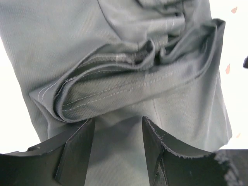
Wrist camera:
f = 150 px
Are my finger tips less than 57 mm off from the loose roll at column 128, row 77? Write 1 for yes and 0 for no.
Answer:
1
